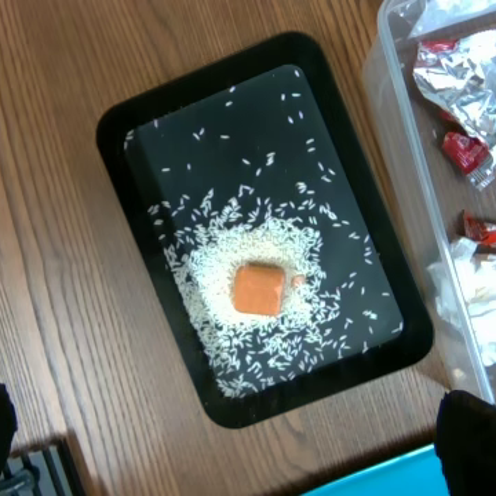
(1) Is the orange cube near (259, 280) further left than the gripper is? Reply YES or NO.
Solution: NO
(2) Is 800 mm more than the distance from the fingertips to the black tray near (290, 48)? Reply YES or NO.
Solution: YES
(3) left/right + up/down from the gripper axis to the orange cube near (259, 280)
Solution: 1.1 in to the right, 4.2 in down
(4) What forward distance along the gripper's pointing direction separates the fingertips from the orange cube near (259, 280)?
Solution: 9.4 in
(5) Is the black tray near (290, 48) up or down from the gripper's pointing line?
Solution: up
